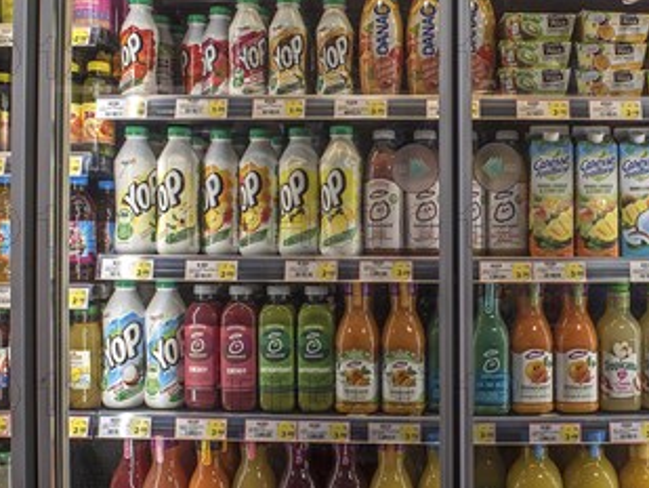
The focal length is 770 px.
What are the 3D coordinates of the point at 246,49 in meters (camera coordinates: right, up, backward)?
(-0.19, 0.48, -2.00)

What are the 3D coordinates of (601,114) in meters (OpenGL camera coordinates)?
(0.63, 0.29, -1.69)

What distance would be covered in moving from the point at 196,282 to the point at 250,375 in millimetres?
295

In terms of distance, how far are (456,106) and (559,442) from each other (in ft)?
2.62

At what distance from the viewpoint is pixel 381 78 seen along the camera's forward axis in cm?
194

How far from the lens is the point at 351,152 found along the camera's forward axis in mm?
1933

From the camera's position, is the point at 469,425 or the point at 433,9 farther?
the point at 433,9

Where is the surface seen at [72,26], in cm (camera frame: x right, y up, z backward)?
(-58, 51, -194)

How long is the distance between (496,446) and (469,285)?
55cm

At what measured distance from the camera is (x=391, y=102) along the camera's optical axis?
177 cm

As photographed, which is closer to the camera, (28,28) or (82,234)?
(28,28)

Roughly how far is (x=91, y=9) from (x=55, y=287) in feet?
2.51

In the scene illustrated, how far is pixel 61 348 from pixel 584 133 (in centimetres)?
133

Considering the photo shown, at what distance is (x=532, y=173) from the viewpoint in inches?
74.1

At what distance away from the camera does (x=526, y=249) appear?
1.88 meters

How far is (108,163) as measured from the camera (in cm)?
211

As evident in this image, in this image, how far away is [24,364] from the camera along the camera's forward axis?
5.47 feet

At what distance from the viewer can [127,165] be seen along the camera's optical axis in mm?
2007

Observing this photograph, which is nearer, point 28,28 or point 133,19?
point 28,28

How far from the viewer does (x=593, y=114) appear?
1.69 metres

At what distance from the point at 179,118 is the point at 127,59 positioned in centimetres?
30
